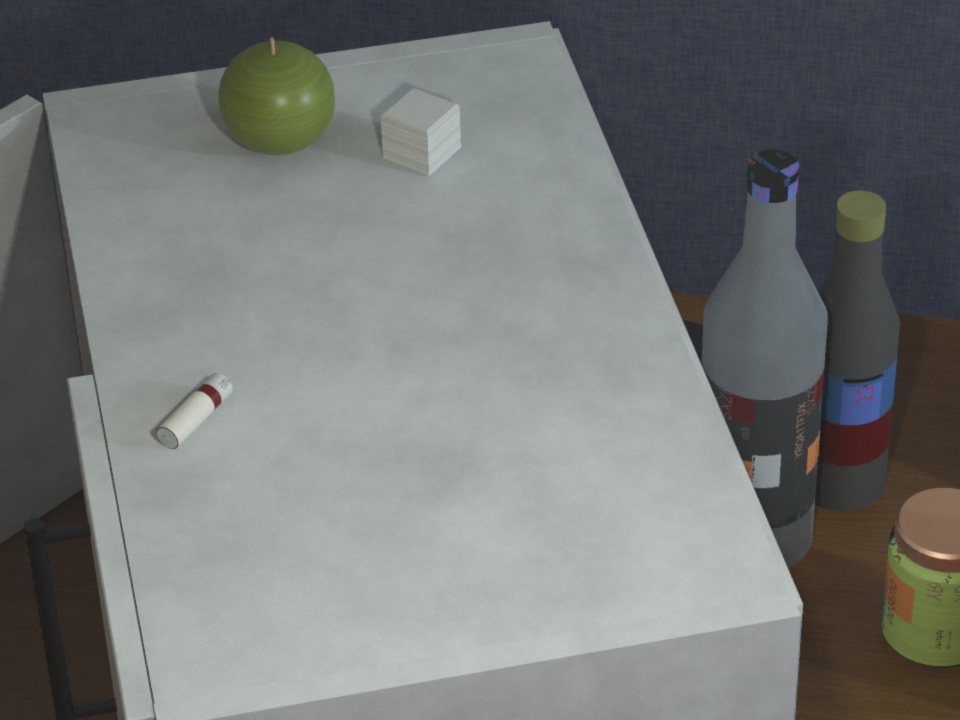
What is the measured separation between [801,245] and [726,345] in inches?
27.88

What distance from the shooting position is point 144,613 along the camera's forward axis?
1449 millimetres

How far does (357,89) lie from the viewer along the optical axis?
1.782 metres

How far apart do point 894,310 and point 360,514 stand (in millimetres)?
502

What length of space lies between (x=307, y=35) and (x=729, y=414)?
742mm

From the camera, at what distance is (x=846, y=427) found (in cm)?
189.7

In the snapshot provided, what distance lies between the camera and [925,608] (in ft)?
5.905

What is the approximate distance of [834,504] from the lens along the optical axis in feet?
6.371

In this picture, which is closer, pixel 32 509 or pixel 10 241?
pixel 10 241

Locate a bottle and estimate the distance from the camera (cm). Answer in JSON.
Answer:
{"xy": [771, 354], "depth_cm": 178.0}

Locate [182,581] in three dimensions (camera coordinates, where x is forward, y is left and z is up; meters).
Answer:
(1.465, 0.148, -0.110)

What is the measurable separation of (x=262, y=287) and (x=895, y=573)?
0.444m

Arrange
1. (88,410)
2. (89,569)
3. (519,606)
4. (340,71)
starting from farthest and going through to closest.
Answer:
(89,569) → (340,71) → (88,410) → (519,606)

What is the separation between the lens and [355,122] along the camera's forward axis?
5.762 ft

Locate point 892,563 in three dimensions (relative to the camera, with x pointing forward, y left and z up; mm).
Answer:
(1806, -253, -125)

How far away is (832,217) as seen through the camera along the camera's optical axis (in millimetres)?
2456

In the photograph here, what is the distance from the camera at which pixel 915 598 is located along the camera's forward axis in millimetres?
1799

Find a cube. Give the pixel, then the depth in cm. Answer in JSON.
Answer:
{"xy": [421, 131], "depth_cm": 169.4}

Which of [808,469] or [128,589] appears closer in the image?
[128,589]
